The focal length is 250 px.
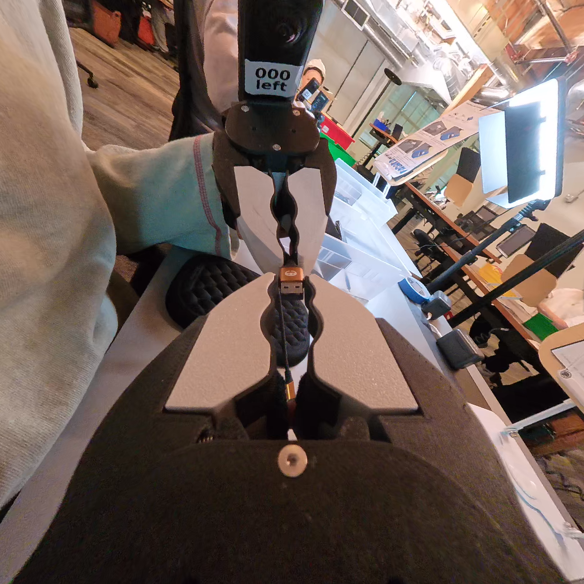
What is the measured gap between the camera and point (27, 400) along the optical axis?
142 millimetres

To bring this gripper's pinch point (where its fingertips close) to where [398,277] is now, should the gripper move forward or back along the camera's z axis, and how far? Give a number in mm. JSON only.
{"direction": "forward", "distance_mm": 335}

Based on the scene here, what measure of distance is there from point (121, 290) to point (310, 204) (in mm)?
223

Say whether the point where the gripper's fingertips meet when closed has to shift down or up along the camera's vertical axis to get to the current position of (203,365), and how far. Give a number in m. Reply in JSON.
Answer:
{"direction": "down", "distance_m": 0.031}

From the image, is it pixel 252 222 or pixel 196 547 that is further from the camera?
pixel 252 222

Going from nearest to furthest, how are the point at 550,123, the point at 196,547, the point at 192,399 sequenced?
the point at 196,547 < the point at 192,399 < the point at 550,123

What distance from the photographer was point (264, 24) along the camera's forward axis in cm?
13.5

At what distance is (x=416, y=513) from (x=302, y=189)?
178mm

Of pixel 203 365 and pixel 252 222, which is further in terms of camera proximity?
pixel 252 222

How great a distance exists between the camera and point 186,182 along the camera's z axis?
28.0 centimetres

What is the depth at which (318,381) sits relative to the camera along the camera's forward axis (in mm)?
71

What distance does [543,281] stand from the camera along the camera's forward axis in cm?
149.7

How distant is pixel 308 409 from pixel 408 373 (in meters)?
0.187

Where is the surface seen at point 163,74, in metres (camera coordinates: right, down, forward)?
(-1.780, -3.008, 3.386)

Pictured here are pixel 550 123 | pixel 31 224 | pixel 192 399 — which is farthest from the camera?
pixel 550 123

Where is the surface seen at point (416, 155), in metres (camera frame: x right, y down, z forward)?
(0.529, -0.580, 1.043)

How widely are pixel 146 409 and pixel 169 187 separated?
0.285 m

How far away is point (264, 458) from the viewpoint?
0.050m

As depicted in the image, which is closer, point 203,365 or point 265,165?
point 203,365

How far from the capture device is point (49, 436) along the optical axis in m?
0.144

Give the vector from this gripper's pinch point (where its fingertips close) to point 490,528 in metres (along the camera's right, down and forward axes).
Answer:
(0.034, 0.049, -0.103)

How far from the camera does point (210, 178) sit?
277mm

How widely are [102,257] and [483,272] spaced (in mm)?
2444

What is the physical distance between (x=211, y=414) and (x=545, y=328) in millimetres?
2132

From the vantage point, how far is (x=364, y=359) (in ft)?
0.255

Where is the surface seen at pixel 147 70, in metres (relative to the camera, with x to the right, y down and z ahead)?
(-1.857, -2.843, 3.139)

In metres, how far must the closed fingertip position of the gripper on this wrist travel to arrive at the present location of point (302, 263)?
0.021
